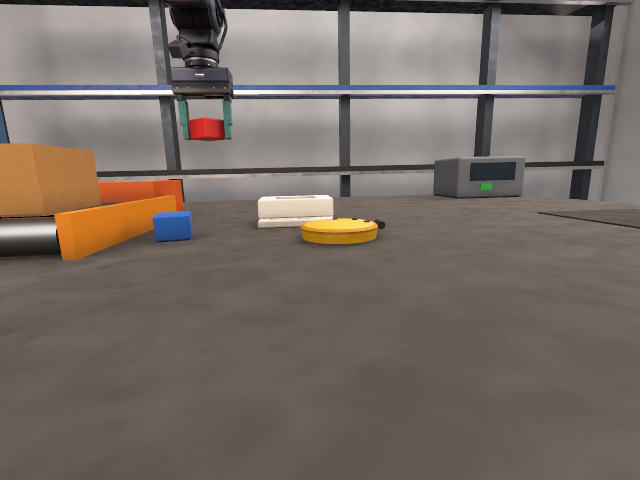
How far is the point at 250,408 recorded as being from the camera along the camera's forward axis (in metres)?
0.132

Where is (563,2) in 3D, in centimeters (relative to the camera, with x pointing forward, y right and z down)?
(208.2, 155.9, -152.1)

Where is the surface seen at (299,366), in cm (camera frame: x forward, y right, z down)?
(16.1, -1.0, 6.2)

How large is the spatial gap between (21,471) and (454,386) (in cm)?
16.1

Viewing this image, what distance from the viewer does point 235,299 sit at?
0.250 m

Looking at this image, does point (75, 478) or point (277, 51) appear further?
point (277, 51)

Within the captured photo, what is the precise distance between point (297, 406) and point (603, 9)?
3.256m

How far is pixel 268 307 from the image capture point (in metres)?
0.234

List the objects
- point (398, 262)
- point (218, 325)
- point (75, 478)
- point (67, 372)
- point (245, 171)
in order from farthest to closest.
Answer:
point (245, 171) → point (398, 262) → point (218, 325) → point (67, 372) → point (75, 478)

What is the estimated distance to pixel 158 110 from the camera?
2.502 metres

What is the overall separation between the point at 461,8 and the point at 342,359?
2736mm

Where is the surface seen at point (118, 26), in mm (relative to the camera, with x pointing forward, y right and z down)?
(2370, -1468, -1556)

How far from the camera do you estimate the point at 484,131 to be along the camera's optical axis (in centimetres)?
226.5

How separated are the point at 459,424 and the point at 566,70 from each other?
3.624 meters

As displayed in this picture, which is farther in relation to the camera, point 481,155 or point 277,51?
point 277,51

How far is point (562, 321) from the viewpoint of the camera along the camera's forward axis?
7.93 inches

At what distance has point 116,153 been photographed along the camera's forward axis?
2.533 meters

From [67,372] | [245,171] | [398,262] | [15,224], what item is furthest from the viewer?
[245,171]

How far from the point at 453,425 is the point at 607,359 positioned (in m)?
0.101

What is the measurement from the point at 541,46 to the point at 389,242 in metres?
3.243

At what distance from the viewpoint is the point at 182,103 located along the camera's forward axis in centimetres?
65.0

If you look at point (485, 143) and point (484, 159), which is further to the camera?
point (485, 143)

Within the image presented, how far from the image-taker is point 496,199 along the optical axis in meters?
1.064
